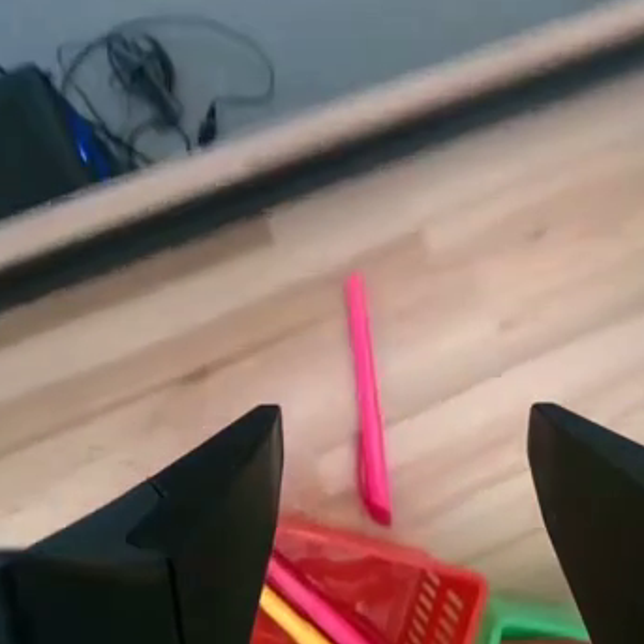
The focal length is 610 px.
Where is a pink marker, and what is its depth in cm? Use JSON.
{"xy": [368, 400], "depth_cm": 33.1}
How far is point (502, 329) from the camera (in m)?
0.350
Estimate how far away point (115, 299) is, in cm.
31.5
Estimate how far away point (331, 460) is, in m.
0.334
